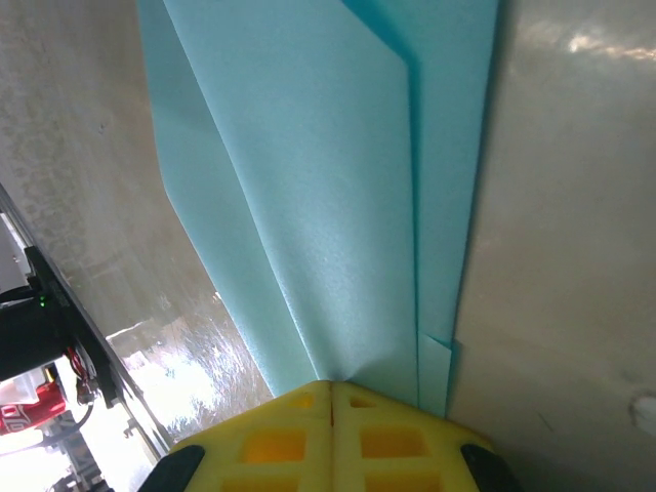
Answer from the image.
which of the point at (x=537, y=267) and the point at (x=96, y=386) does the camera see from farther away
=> the point at (x=96, y=386)
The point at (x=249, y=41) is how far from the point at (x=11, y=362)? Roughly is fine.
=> 15 in
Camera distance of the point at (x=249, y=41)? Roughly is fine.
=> 3 in
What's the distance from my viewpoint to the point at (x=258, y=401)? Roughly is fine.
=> 5 in
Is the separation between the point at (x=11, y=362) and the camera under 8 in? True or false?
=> false
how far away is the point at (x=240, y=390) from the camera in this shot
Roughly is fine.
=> 5 in
